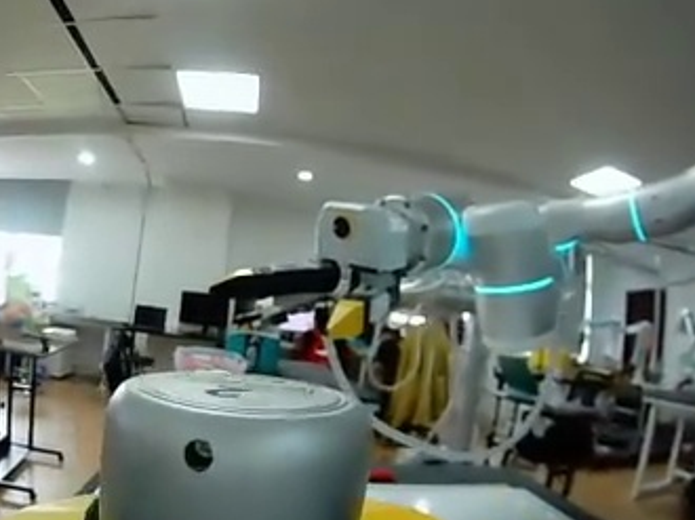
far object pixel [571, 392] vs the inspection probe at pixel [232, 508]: pixel [571, 392]
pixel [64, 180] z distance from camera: 4.23 metres
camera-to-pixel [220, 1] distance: 2.09 metres
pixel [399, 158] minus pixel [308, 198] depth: -0.79 metres
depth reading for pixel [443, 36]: 2.36 metres
